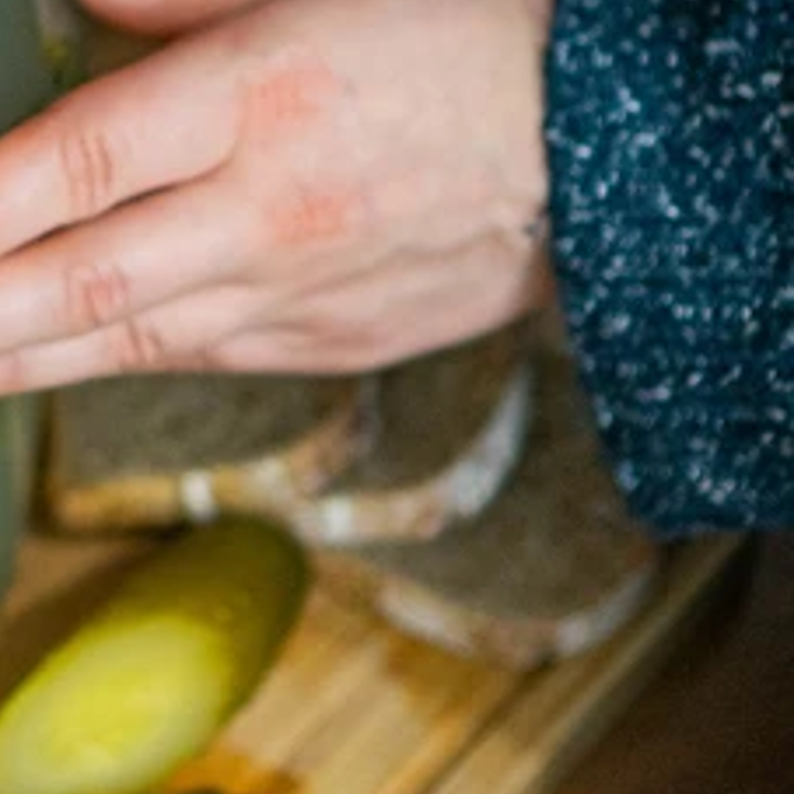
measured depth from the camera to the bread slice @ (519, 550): 971 mm
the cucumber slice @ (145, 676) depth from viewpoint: 909 mm
